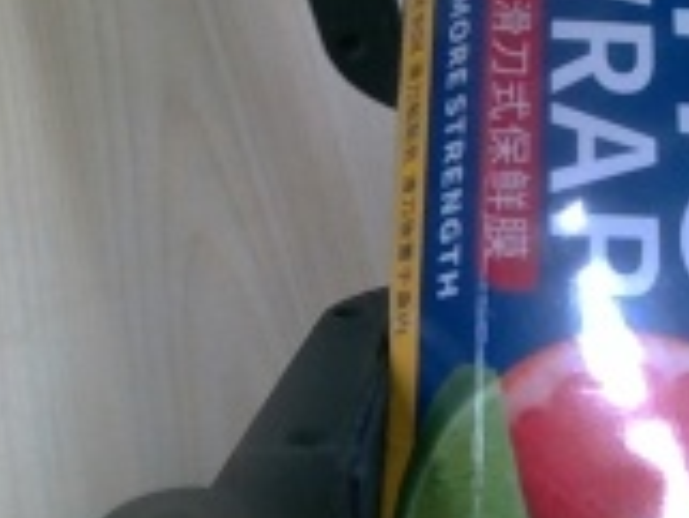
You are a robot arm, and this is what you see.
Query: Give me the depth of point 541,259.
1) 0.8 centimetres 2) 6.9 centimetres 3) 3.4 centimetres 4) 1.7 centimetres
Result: 2)
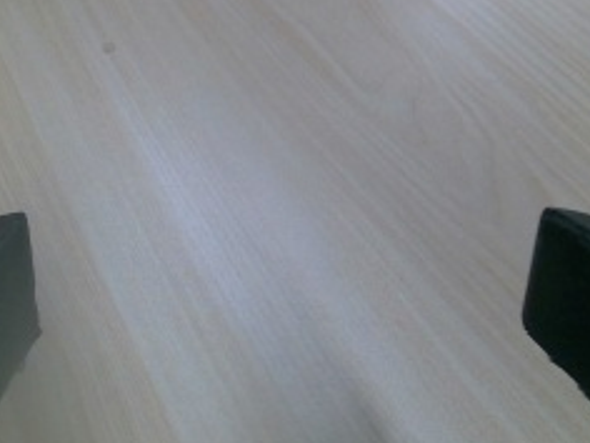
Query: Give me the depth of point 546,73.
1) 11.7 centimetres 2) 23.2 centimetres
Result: 2)
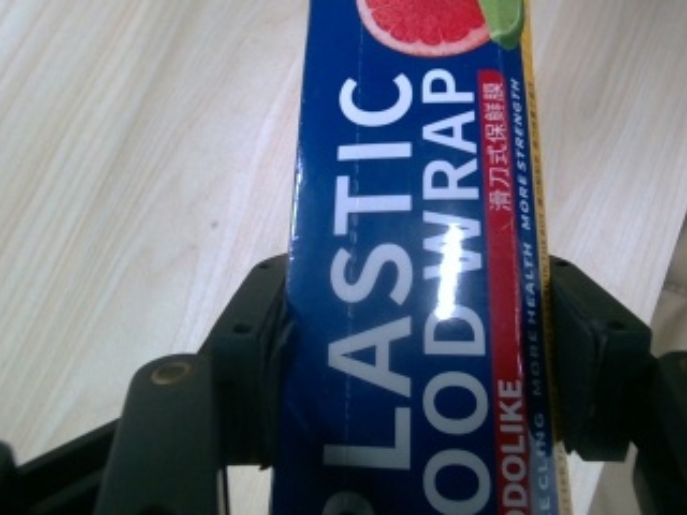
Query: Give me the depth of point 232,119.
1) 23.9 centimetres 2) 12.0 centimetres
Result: 1)
